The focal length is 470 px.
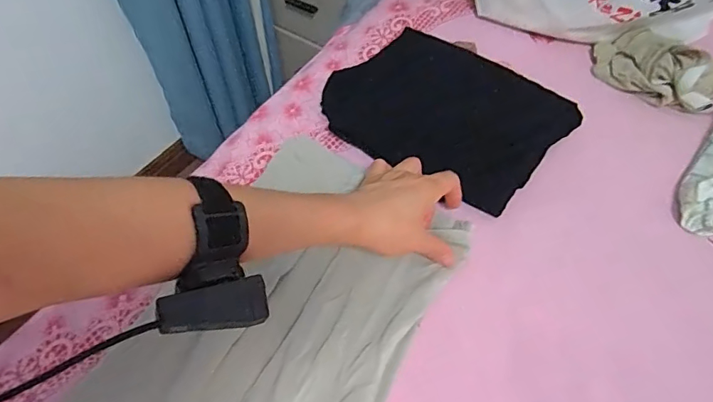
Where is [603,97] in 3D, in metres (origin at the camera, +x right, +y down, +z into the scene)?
(0.297, -0.125, 0.572)

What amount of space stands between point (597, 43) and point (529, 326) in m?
0.397

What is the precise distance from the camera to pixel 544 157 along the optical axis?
527mm

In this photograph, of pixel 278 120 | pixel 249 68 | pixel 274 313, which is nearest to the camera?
pixel 274 313

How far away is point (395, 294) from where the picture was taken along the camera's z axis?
0.448 meters

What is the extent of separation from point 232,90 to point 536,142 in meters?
0.775

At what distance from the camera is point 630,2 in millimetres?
547

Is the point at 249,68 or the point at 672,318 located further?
the point at 249,68

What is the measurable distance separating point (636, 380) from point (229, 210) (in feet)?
1.226

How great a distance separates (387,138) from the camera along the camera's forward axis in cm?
56.0

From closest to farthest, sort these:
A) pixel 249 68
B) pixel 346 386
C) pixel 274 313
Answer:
pixel 346 386 → pixel 274 313 → pixel 249 68

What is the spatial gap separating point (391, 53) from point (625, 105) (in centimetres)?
29.1

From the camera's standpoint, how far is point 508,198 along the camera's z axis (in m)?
0.515

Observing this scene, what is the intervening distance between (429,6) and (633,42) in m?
0.270

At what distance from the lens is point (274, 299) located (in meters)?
0.452

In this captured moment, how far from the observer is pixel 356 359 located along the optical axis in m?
0.415

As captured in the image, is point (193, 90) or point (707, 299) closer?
point (707, 299)

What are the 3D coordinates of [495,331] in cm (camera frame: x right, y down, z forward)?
(13.1, 12.3, 44.8)

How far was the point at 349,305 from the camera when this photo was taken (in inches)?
17.57

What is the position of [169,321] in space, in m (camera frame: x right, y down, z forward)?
(-0.119, 0.077, 0.304)

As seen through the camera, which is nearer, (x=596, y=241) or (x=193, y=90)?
(x=596, y=241)

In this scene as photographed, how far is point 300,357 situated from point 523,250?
0.811 feet

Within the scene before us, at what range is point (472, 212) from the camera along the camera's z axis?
1.665ft
